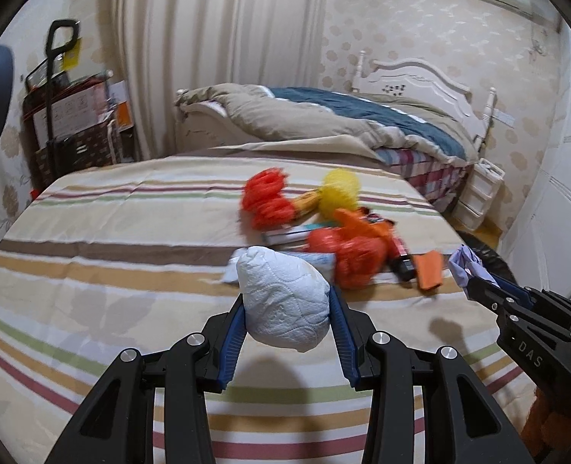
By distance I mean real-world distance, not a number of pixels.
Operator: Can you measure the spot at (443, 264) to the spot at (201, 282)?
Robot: About 27.3 centimeters.
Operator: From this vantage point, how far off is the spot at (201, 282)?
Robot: About 19.2 centimeters.
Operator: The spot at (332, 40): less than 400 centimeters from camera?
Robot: Yes.
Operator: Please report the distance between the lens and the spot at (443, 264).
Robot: About 24.0 centimeters.
